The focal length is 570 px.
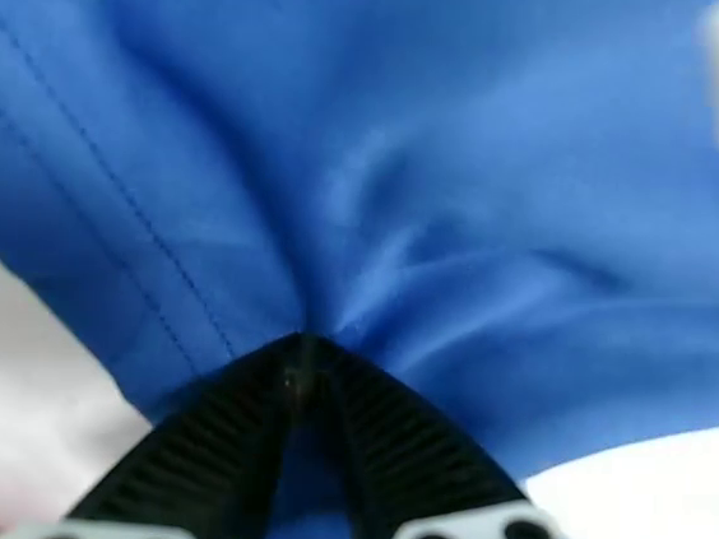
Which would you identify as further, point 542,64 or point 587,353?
point 587,353

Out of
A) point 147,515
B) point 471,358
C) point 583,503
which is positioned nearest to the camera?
point 147,515

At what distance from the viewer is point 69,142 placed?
9.2 centimetres

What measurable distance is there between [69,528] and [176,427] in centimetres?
2.5

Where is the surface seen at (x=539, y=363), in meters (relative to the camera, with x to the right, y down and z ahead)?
(0.041, 0.021, 0.131)

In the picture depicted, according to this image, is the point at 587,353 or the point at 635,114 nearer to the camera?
the point at 635,114

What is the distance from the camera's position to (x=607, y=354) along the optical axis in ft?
0.43

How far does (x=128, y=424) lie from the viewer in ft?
0.41

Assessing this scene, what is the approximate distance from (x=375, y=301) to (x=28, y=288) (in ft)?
0.21

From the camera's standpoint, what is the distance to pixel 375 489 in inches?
3.38

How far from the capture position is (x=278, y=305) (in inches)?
4.62

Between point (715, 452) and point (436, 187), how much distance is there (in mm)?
114

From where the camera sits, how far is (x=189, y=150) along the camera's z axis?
0.321 feet

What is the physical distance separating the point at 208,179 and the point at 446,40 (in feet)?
0.15

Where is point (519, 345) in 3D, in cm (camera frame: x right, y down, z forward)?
(3.5, 1.7, 12.9)

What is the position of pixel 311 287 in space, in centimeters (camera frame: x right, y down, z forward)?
(-1.0, 0.4, 11.5)

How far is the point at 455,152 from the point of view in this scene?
0.10m

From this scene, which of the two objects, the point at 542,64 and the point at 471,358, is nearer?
the point at 542,64

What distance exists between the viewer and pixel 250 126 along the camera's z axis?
3.80 inches

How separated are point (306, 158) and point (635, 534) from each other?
0.15 meters

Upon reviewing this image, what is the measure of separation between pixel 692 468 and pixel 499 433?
6.3 centimetres

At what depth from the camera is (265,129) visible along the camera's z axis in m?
0.10

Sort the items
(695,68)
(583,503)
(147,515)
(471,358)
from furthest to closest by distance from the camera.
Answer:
(583,503)
(471,358)
(695,68)
(147,515)
